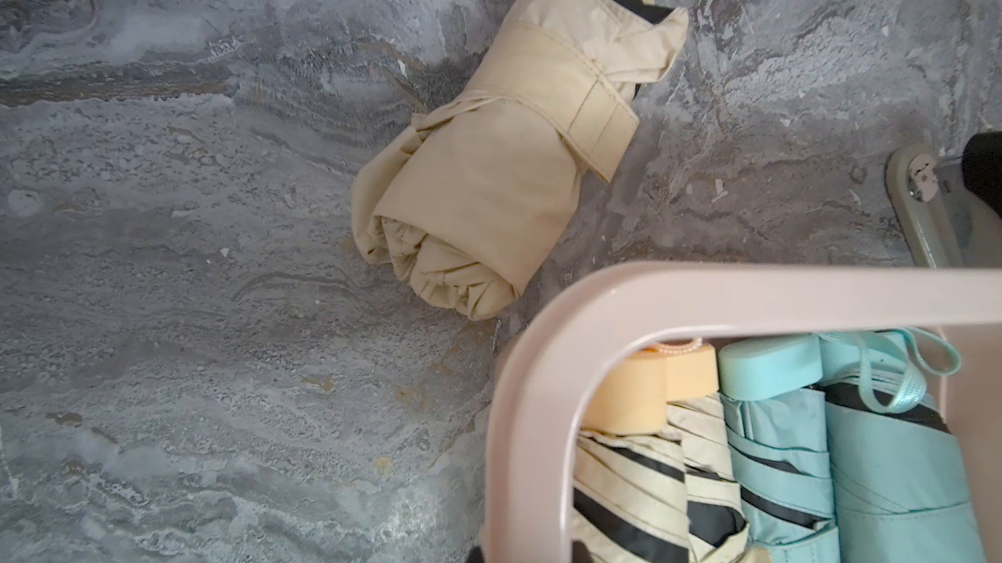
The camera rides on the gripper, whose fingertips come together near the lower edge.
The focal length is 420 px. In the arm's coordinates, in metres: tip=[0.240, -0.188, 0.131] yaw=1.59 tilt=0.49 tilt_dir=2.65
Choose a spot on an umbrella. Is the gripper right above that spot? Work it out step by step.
Umbrella: at (465, 197)
Going straight down, the gripper lands at: (528, 559)
Error right in the image ≈ -0.007 m
Error up in the image ≈ 0.089 m
Image right, in the arm's axes = (cos(yaw), sin(yaw)) = (cos(1.59), sin(1.59)) = (-0.019, 1.000)
Image up, in the arm's axes = (-sin(yaw), cos(yaw)) = (-1.000, -0.019)
Move = error right · image right + error up · image up = -0.007 · (-0.019, 1.000) + 0.089 · (-1.000, -0.019) = (-0.089, -0.009) m
Target = tip + move = (0.240, -0.188) + (-0.089, -0.009) = (0.151, -0.197) m
Length of the move = √((-0.089)² + (-0.009)²) = 0.089 m
Lined up (within 0.02 m)? 0.089 ≥ 0.02, so no
